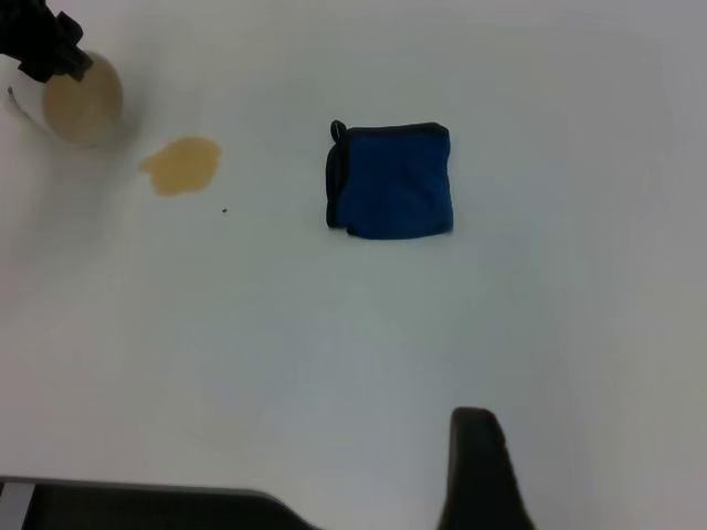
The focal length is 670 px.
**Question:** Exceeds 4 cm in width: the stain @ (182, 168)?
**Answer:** yes

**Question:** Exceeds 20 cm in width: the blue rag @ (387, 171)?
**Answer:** no

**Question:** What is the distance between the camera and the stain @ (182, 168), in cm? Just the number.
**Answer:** 63.8

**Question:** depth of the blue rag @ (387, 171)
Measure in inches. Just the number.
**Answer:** 23.5

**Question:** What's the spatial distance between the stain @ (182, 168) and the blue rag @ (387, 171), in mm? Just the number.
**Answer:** 196

